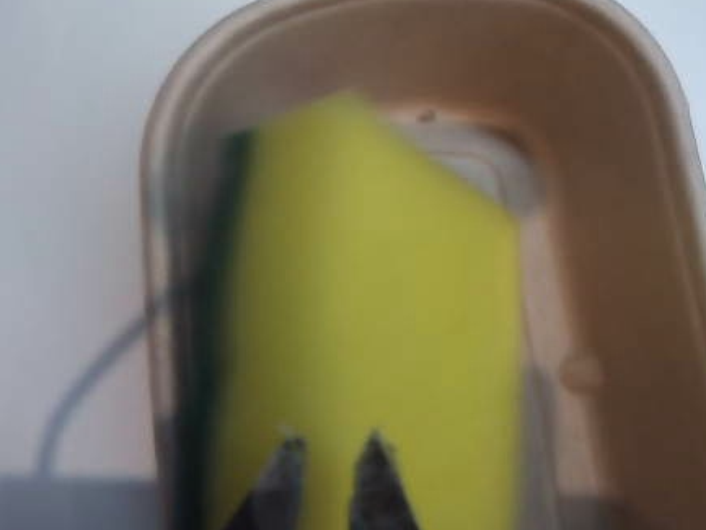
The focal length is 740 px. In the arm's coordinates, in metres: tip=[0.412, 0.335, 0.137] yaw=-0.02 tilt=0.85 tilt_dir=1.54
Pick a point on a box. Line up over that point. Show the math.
Box: pixel (653, 198)
Spot straight below the gripper: (348, 434)
Error right in the image ≈ 0.063 m
Error up in the image ≈ 0.049 m
Image right, in the arm's axes = (cos(yaw), sin(yaw)) = (cos(-0.02), sin(-0.02)) = (1.000, -0.020)
Image up, in the arm's axes = (-sin(yaw), cos(yaw)) = (0.020, 1.000)
Move = error right × image right + error up × image up = 0.063 × (1.000, -0.020) + 0.049 × (0.020, 1.000) = (0.064, 0.048) m
Goal = tip + move = (0.412, 0.335) + (0.064, 0.048) = (0.476, 0.383) m
Length of the move = √(0.064² + 0.048²) = 0.080 m
Already lined up (within 0.02 m)? 0.080 ≥ 0.02, so no
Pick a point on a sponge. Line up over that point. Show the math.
Sponge: pixel (364, 313)
Spot straight below the gripper: (348, 434)
Error right in the image ≈ 0.002 m
Error up in the image ≈ 0.021 m
Image right, in the arm's axes = (cos(yaw), sin(yaw)) = (cos(-0.02), sin(-0.02)) = (1.000, -0.020)
Image up, in the arm's axes = (-sin(yaw), cos(yaw)) = (0.020, 1.000)
Move = error right × image right + error up × image up = 0.002 × (1.000, -0.020) + 0.021 × (0.020, 1.000) = (0.002, 0.021) m
Goal = tip + move = (0.412, 0.335) + (0.002, 0.021) = (0.414, 0.356) m
Length of the move = √(0.002² + 0.021²) = 0.021 m
Already lined up (within 0.02 m)? 0.021 ≥ 0.02, so no
